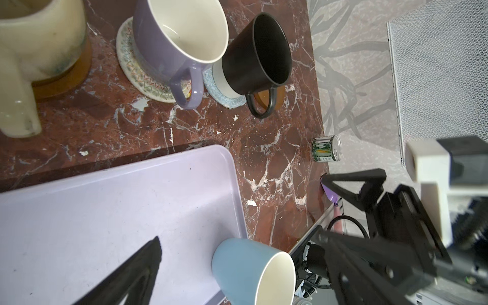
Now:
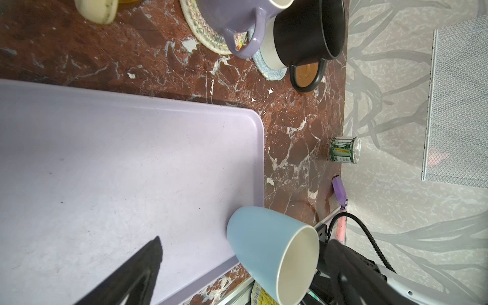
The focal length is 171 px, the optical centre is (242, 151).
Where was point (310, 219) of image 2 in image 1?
[303, 225]
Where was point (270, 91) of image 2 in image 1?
[235, 118]
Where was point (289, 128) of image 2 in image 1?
[262, 146]
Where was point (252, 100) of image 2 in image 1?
[217, 132]
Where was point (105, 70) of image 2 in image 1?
[56, 156]
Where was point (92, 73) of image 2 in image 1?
[43, 164]
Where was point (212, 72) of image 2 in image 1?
[169, 121]
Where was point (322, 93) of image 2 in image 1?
[293, 101]
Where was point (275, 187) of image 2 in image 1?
[258, 207]
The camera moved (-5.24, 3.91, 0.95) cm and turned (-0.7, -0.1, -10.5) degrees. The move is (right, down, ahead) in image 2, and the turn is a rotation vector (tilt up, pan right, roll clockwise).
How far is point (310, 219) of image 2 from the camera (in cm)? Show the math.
Match in image 1: (303, 225)
Lens distortion: small, but non-square pixels can throw off triangulation
Depth ~ 46.1 cm
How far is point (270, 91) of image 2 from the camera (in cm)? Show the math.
Match in image 1: (235, 118)
Lens distortion: small
With the camera's turn undone = (235, 118) rotated by (0.7, 0.1, 10.5) degrees = (242, 115)
Disparity in x = 242 - 270 = -28 px
Pixels from centre = 242 - 242 = 0 px
Depth = (focal length * move right - pixels from centre * move ahead) / disparity = (171 * (-5.24) - 0 * 0.95) / (-28) = (-896.04 - 0) / (-28) = -896.04 / (-28) = 32.0 cm
